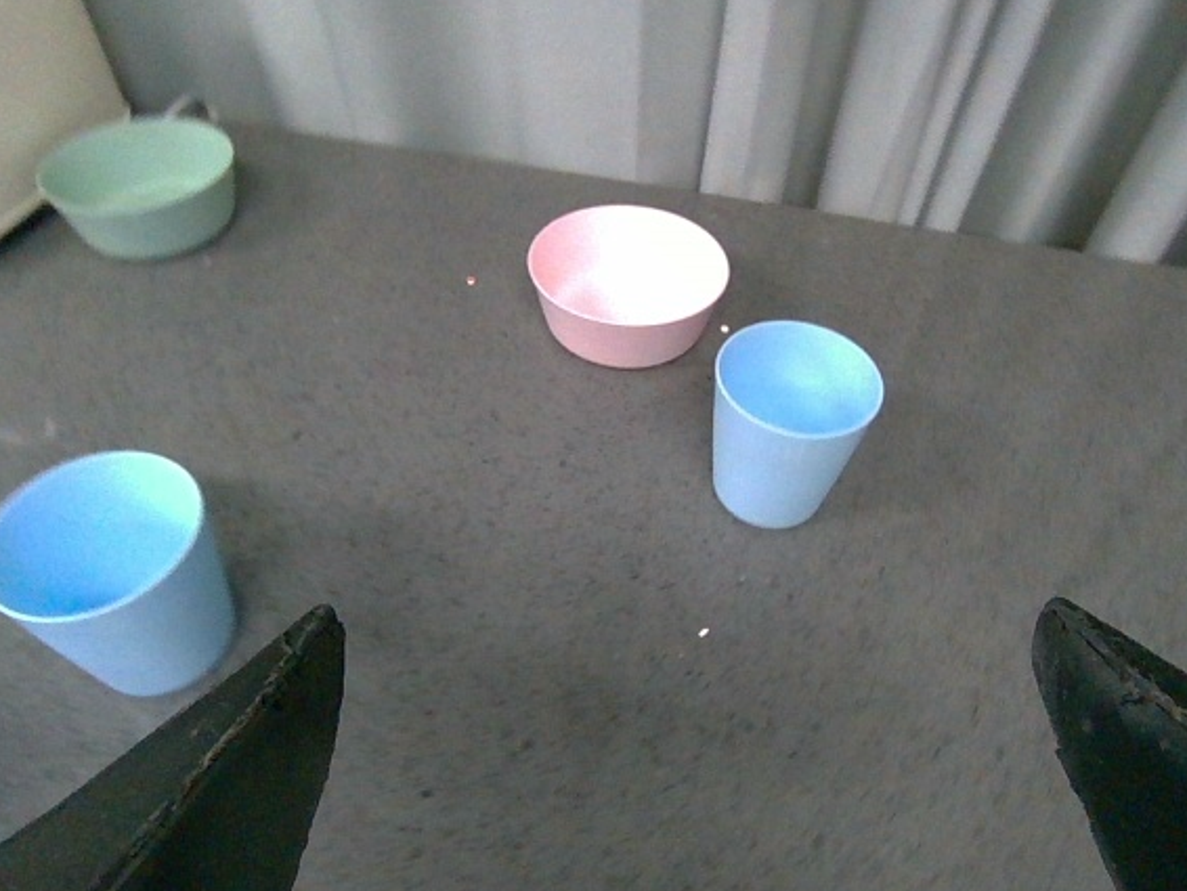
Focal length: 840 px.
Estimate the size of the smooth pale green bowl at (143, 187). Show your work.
Actual span ~ 11.9 cm
Edge pixels: (40, 188), (233, 188)
Apparent span = 233 - 40 = 193 px
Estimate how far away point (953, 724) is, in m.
0.35
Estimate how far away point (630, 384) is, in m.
0.48
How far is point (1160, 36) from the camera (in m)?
0.53
